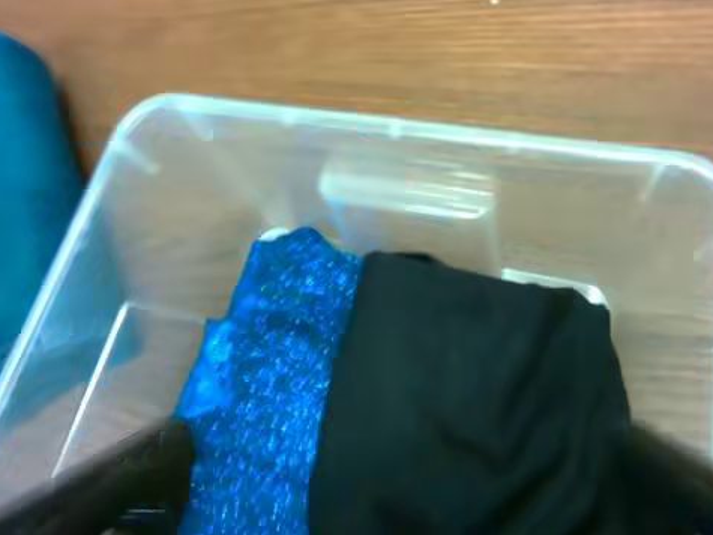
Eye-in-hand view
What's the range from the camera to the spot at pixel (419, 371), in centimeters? roughly 23.3 cm
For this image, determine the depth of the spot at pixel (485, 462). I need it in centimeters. roughly 22.2 cm
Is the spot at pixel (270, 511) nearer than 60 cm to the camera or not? yes
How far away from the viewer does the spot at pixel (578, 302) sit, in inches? roughly 9.8 in
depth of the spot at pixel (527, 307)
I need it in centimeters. roughly 24.1 cm
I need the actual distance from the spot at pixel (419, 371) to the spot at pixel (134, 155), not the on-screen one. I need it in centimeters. roughly 18.0 cm
